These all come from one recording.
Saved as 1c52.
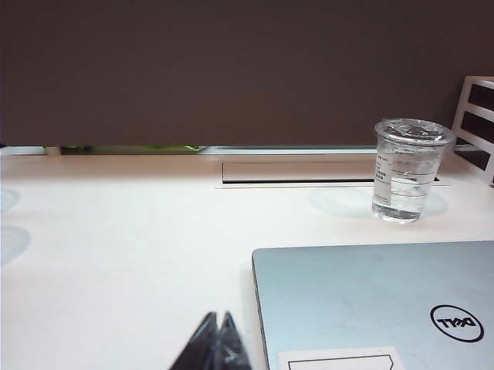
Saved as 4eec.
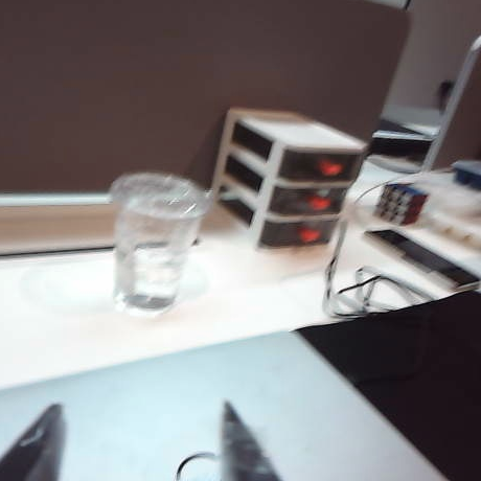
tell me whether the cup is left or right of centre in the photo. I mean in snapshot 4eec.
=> left
